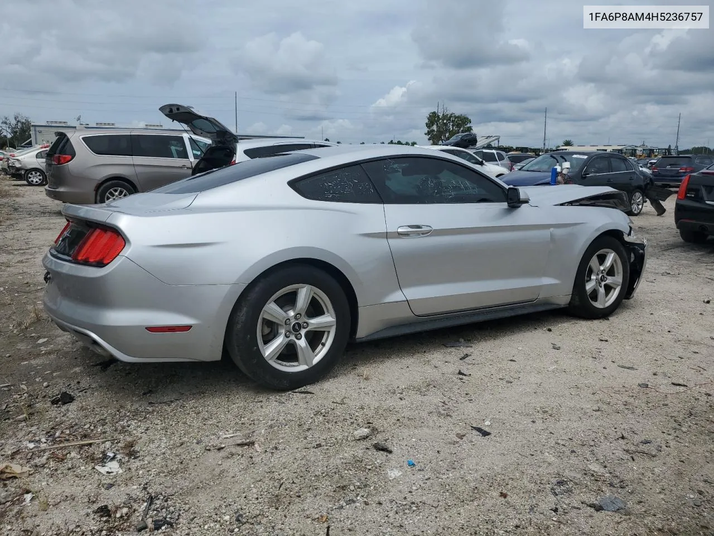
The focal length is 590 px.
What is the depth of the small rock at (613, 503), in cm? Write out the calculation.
Endpoints: (596, 503), (625, 503)
True size ≈ 11.9 cm
Size in pixels = 625 - 596 = 29 px
Distance = focal length × true size / size in pixels = 590 × 11.9 / 29 = 242.1 cm
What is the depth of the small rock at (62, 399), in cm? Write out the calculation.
Endpoints: (50, 403), (74, 395)
True size ≈ 14.4 cm
Size in pixels = √((74 - 50)² + (403 - 395)²) = 25 px
Distance = focal length × true size / size in pixels = 590 × 14.4 / 25 = 339.8 cm
